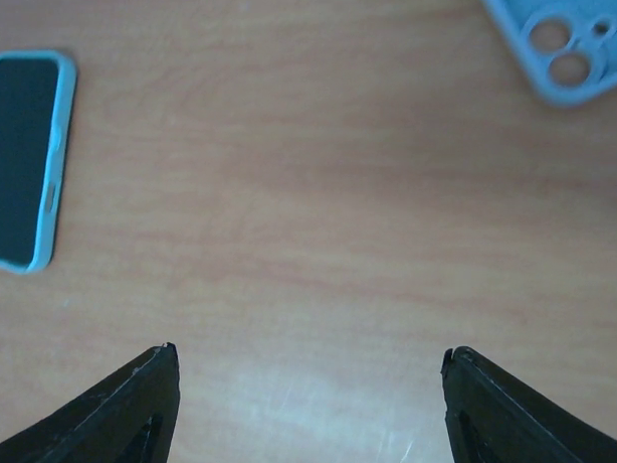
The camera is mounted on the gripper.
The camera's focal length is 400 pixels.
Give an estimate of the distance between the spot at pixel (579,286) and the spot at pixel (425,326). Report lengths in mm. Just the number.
71
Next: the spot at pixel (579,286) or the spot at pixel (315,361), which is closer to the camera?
spot at pixel (579,286)
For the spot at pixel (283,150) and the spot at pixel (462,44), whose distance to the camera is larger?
spot at pixel (283,150)
